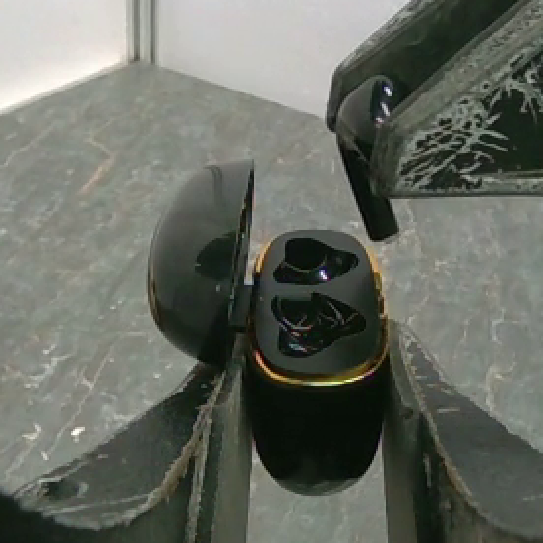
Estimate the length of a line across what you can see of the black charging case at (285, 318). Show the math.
Actual size ≈ 5.4 cm
Opposite edges: (183, 183), (379, 441)
Size in the image = sqrt((379 - 183)^2 + (441 - 183)^2) = 324 px
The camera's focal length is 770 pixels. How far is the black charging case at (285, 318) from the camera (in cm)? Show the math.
Depth = focal length * actual size / size in the image = 770 * 5.4 / 324 = 12.8 cm
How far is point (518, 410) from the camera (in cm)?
50.7
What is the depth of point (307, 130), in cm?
83.1
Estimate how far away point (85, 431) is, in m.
0.45
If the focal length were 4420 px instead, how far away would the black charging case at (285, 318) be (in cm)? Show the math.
Depth = focal length * actual size / size in the image = 4420 * 5.4 / 324 = 73.7 cm
